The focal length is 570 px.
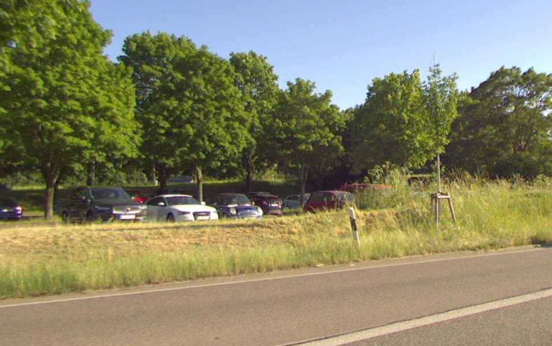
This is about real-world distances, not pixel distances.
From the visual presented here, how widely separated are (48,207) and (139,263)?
27.4 metres

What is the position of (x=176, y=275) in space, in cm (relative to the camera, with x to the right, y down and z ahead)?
(-164, 167, 1001)

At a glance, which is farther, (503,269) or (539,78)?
(539,78)

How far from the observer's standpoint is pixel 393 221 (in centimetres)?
1580

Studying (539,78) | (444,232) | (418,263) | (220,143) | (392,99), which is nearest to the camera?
(418,263)

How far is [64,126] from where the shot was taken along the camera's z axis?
125 feet

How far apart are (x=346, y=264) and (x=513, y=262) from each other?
10.7 feet

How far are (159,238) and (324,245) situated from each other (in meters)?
4.09

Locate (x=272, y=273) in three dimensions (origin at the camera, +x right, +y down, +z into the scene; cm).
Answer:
(-3, 174, 1039)

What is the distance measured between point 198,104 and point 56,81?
342 inches

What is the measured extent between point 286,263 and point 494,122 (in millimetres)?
62056

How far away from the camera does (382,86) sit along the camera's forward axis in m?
46.0

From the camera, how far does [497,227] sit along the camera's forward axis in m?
15.8

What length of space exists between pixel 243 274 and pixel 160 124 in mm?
28331

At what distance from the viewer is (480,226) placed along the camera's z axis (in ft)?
50.8

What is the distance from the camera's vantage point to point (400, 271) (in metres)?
9.91

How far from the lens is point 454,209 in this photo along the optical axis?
1667 cm

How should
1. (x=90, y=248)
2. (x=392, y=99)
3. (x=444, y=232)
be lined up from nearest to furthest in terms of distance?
(x=90, y=248) < (x=444, y=232) < (x=392, y=99)

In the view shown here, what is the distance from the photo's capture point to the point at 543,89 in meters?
61.7

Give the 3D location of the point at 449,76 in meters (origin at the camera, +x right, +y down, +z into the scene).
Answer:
(4.77, -2.57, 15.26)

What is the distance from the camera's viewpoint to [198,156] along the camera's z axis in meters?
37.5

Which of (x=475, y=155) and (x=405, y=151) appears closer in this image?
(x=405, y=151)

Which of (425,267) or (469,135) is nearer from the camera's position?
(425,267)
